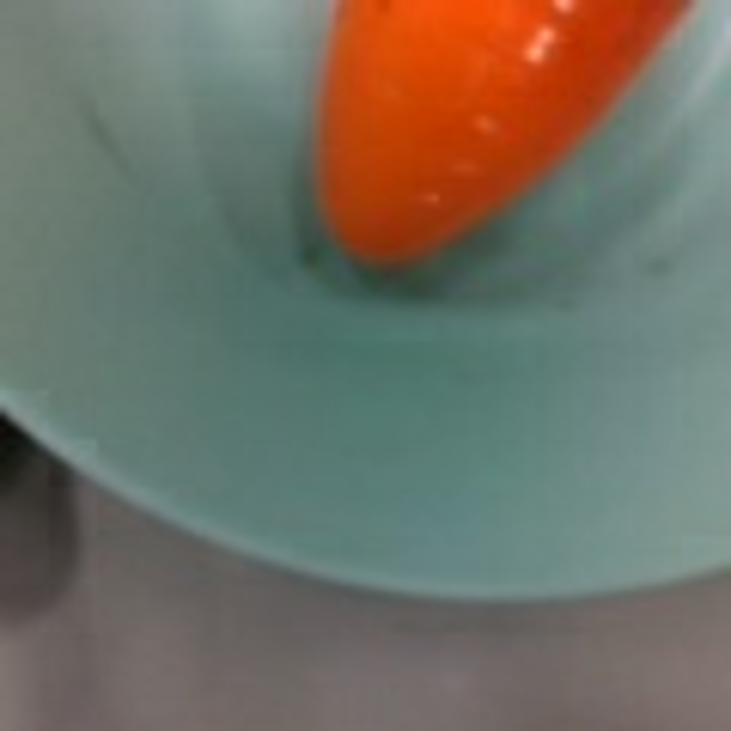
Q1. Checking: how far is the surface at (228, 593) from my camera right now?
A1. 15.6 cm

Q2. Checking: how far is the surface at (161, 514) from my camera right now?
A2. 9.2 cm

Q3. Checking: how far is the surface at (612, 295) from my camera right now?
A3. 12.6 cm

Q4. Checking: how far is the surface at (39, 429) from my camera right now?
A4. 8.8 cm

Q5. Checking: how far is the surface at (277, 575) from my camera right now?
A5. 15.5 cm

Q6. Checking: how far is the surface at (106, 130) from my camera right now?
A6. 11.1 cm

